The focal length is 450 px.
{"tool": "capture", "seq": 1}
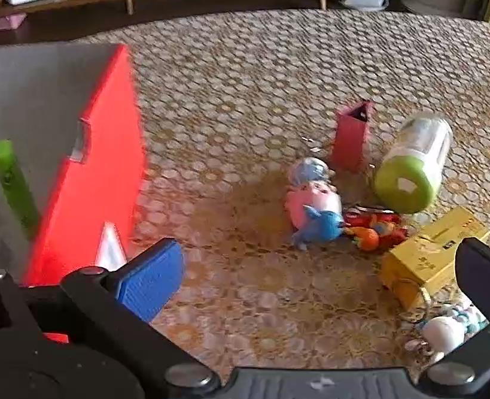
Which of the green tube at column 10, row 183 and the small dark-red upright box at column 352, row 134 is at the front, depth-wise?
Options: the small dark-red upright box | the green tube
the green tube
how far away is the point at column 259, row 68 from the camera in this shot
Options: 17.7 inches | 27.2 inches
17.7 inches
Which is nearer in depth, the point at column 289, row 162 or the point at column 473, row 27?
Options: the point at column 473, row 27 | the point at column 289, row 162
the point at column 289, row 162
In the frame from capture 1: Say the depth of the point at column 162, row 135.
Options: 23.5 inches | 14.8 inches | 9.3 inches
14.8 inches
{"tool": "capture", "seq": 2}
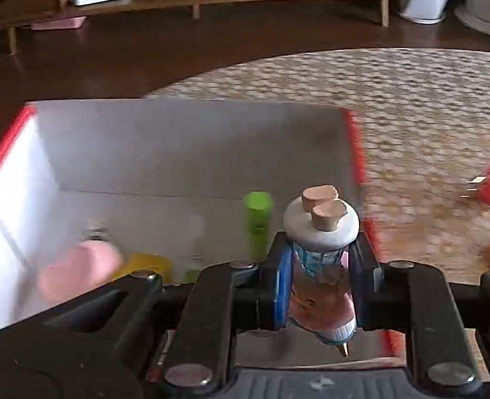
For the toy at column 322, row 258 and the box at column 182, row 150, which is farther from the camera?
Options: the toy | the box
the box
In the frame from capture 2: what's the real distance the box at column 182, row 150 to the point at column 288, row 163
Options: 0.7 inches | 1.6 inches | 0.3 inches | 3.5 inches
3.5 inches
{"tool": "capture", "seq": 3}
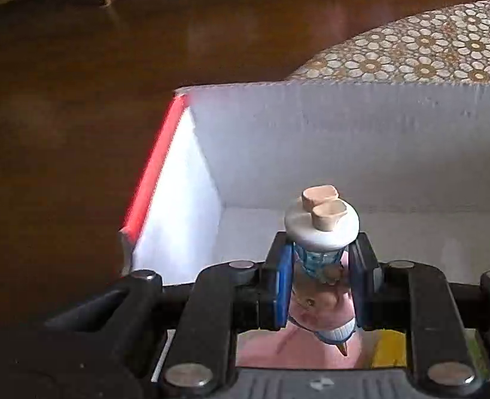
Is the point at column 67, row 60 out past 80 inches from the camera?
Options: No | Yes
No
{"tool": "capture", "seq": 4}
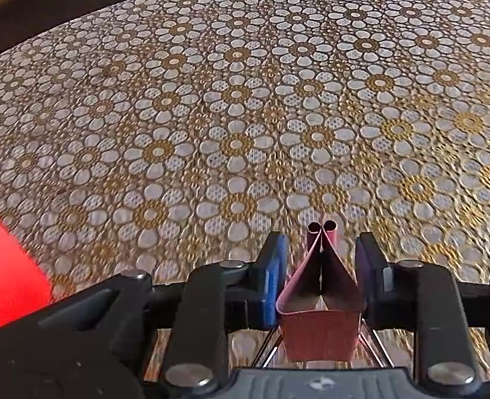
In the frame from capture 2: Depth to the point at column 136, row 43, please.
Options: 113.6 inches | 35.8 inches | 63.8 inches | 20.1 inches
63.8 inches
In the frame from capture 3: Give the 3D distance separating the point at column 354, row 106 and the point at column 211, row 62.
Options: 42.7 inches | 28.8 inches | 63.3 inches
42.7 inches
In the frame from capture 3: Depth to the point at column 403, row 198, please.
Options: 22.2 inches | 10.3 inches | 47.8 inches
10.3 inches
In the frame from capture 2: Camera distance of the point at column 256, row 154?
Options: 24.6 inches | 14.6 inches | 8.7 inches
14.6 inches
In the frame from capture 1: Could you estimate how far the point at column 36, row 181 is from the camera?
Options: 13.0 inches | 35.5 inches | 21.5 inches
13.0 inches
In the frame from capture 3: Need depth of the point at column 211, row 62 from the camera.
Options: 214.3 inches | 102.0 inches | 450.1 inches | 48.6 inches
48.6 inches
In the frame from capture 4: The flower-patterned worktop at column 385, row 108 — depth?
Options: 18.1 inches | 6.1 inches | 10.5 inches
10.5 inches
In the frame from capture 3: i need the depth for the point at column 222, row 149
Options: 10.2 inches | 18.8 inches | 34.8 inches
10.2 inches
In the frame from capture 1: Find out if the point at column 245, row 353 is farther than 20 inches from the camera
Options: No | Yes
No
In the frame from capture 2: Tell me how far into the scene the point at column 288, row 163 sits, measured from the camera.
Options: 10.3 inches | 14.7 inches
14.7 inches
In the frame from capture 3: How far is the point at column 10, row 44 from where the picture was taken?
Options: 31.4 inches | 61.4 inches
61.4 inches
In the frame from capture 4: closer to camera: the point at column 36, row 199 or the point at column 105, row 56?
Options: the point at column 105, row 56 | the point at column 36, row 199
the point at column 36, row 199
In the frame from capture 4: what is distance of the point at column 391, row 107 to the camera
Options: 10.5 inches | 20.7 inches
10.5 inches
